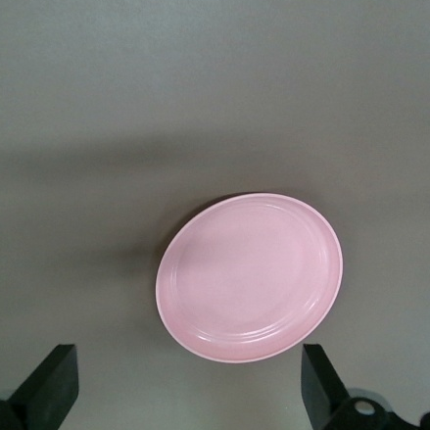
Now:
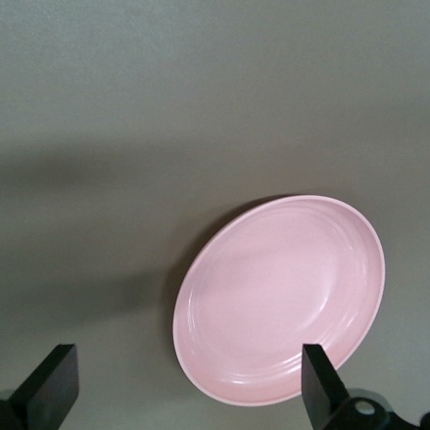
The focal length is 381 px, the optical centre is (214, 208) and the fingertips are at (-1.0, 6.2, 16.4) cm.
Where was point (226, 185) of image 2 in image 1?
[203, 181]
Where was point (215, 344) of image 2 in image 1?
[195, 310]
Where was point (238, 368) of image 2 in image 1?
[215, 331]
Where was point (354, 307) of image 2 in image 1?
[317, 291]
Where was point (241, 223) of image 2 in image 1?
[213, 212]
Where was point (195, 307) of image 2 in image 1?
[177, 277]
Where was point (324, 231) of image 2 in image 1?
[291, 224]
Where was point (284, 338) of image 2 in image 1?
[256, 311]
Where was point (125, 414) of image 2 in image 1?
[123, 358]
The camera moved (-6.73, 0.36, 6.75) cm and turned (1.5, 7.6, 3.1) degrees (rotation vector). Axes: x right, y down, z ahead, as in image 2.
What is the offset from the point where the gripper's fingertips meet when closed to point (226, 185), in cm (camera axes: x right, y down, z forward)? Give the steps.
In image 1: (203, 181)
Lens distortion: small
Corrected for the turn = (203, 181) rotated by (-1.5, -7.6, -3.1) degrees = (151, 193)
Disparity in x = 151 - 226 = -75 px
Pixels from centre = 151 - 214 = -63 px
Depth = (focal length · move right - pixels from centre · move ahead) / disparity = (381 · (-6.73) - (-63) · 6.75) / (-75) = (-2564.13 - (-425.25)) / (-75) = -2138.88 / (-75) = 28.5 cm
Right of the camera = (x - centre x) · depth / focal length = (226 - 214) · 28.5 / 381 = 0.9 cm
Down from the camera = (y - centre y) · depth / focal length = (185 - 208) · 28.5 / 381 = -1.7 cm
Offset = (right, down, depth) - fingertips = (0.9, -1.7, 28.5) - (-1.0, 6.2, 16.4) = (1.9, -7.9, 12.1) cm
Would closing now pinch that exact spot? no
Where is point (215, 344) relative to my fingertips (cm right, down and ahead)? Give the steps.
In image 1: (195, 310)
Lens distortion: small
Corrected for the turn = (195, 310) rotated by (-1.5, -7.6, -3.1) degrees = (149, 325)
Disparity in x = 149 - 215 = -66 px
Pixels from centre = 149 - 214 = -65 px
Depth = (focal length · move right - pixels from centre · move ahead) / disparity = (381 · (-6.73) - (-65) · 6.75) / (-66) = (-2564.13 - (-438.75)) / (-66) = -2125.38 / (-66) = 32.2 cm
Right of the camera = (x - centre x) · depth / focal length = (215 - 214) · 32.2 / 381 = 0.1 cm
Down from the camera = (y - centre y) · depth / focal length = (344 - 208) · 32.2 / 381 = 11.5 cm
Offset = (right, down, depth) - fingertips = (0.1, 11.5, 32.2) - (-1.0, 6.2, 16.4) = (1.1, 5.3, 15.8) cm
Would closing now pinch that exact spot? no
